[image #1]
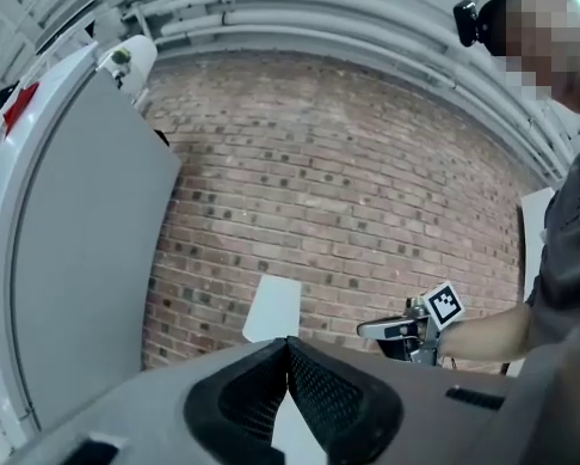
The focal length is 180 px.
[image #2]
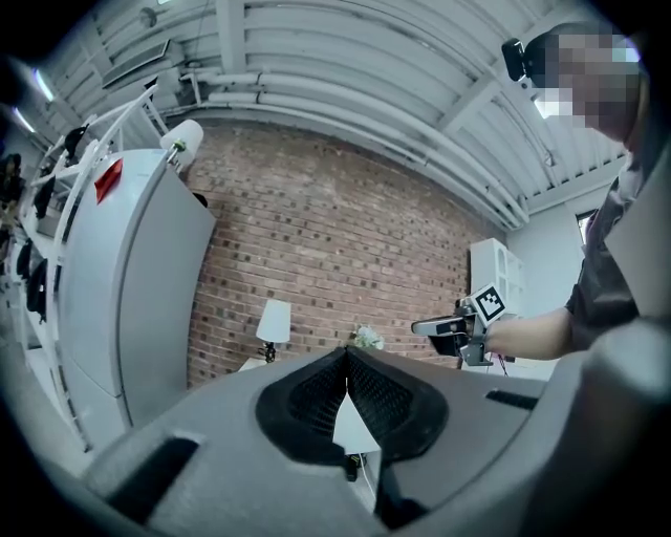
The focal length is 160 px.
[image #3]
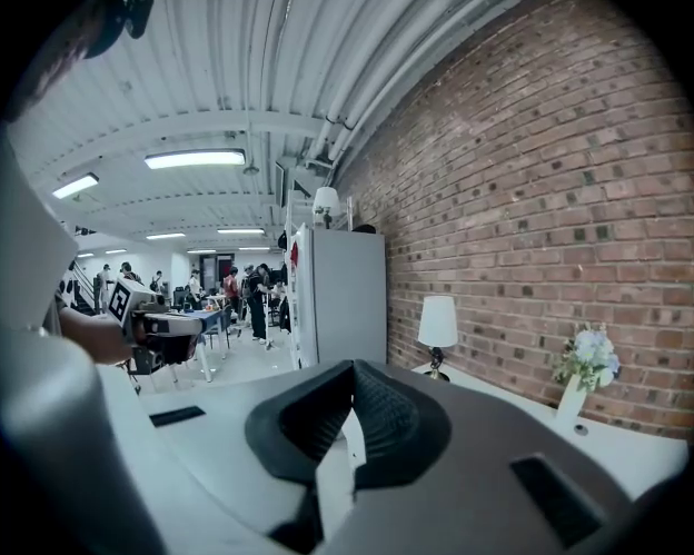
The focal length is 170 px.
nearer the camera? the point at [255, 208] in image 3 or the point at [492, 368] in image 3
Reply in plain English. Looking at the point at [255, 208] in image 3 and the point at [492, 368] in image 3, what sits nearer the lens is the point at [492, 368] in image 3.
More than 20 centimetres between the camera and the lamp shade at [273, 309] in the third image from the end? yep
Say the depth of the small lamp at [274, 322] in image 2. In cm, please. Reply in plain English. The small lamp at [274, 322] in image 2 is at a depth of 65.4 centimetres.
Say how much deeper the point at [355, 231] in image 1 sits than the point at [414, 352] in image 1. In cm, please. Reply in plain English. The additional distance from the camera to the point at [355, 231] in image 1, beyond the point at [414, 352] in image 1, is 46.4 centimetres.
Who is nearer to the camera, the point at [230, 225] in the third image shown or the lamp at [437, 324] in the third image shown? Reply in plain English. Between the point at [230, 225] in the third image shown and the lamp at [437, 324] in the third image shown, the one closer to the camera is the lamp at [437, 324] in the third image shown.
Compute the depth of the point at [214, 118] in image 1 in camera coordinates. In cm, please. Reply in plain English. The estimated depth of the point at [214, 118] in image 1 from the camera is 80.3 centimetres.
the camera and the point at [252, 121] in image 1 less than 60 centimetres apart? nope
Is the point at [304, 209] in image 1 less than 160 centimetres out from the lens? yep
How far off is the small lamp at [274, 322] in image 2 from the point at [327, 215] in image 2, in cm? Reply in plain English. distance from the point at [327, 215] in image 2 to the small lamp at [274, 322] in image 2 is roughly 74.5 centimetres
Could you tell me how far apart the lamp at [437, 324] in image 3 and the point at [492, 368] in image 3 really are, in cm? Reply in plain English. The point at [492, 368] in image 3 lies at a distance from the lamp at [437, 324] in image 3 of about 34.7 centimetres.
